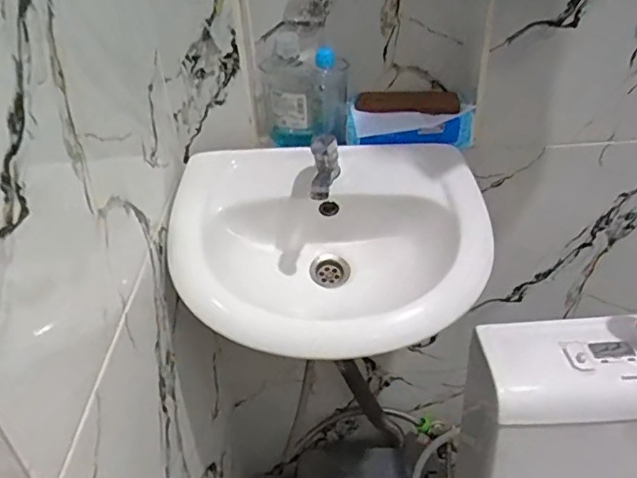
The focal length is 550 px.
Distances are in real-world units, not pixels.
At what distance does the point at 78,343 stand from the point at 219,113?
394 mm

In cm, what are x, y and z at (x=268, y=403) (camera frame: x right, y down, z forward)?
(-10.7, 35.1, 117.7)

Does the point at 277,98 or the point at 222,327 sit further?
the point at 277,98

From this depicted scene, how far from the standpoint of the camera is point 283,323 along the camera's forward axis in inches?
25.63

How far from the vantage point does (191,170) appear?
808mm

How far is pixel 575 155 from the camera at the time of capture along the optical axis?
834 millimetres

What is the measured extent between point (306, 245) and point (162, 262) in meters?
0.22

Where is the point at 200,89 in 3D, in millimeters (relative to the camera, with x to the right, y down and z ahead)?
(-169, -214, 792)

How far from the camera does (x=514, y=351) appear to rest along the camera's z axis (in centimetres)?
78.8

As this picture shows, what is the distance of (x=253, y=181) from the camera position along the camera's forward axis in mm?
806

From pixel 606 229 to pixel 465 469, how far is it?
2.112 feet

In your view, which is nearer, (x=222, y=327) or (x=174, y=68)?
(x=222, y=327)

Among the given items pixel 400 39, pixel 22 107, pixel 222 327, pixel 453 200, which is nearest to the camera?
pixel 22 107

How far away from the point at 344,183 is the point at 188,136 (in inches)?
9.79

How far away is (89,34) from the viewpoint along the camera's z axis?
28.84 inches

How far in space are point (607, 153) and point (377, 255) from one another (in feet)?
1.31

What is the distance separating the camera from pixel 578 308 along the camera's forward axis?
3.408 feet

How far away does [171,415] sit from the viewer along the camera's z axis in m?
0.72

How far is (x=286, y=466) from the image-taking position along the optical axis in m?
1.24

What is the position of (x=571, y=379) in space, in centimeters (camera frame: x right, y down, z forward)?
(35.3, 19.6, 76.0)

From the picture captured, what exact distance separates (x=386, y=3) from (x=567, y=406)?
0.62m

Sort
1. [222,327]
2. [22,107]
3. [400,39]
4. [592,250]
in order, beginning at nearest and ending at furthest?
[22,107] → [222,327] → [400,39] → [592,250]
